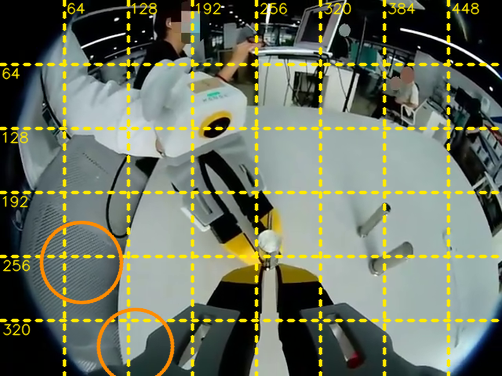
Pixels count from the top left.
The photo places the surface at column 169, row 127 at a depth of 3.8 inches.
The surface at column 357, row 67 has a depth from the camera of 41.9 inches.
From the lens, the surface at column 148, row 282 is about 5.9 inches away.
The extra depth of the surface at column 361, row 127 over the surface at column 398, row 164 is 3.5 inches.
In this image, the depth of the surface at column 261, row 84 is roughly 64.6 inches.
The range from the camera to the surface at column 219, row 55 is 124.1 inches.
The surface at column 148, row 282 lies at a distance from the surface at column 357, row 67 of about 76.1 inches.
